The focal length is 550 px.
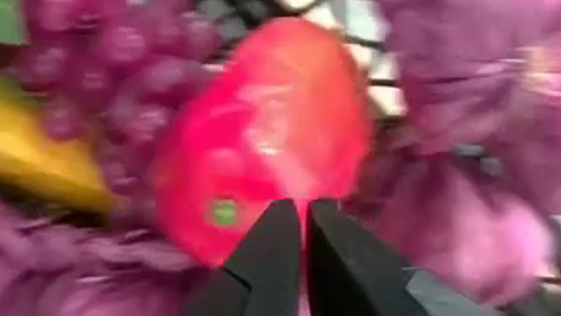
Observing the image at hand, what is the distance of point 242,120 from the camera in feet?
0.445

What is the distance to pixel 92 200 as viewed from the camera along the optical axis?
0.181 metres

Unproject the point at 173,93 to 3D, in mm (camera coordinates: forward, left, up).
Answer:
(180, 35, 21)

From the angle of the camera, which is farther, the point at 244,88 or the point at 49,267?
the point at 49,267

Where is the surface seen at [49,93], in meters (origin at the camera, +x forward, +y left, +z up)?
(0.173, 0.074, 0.021)

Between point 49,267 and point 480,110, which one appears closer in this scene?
point 480,110

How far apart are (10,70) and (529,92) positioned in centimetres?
14.7

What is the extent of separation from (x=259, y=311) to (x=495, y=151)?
0.102 meters

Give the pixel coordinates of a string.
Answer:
(492,36)

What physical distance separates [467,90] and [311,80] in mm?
41

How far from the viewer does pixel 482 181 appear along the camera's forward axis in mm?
150

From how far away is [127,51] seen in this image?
0.172m

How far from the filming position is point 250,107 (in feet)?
0.450

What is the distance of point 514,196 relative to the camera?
0.493ft

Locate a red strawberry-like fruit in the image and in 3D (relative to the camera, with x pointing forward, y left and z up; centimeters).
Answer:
(264, 139), at (13.5, 0.4, 0.5)

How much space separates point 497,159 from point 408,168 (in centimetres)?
2.4

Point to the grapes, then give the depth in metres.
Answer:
[108, 32], 0.167 metres

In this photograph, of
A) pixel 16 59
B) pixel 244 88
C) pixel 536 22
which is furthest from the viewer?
pixel 16 59

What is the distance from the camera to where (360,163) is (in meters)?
0.159

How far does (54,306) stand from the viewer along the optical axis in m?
0.164
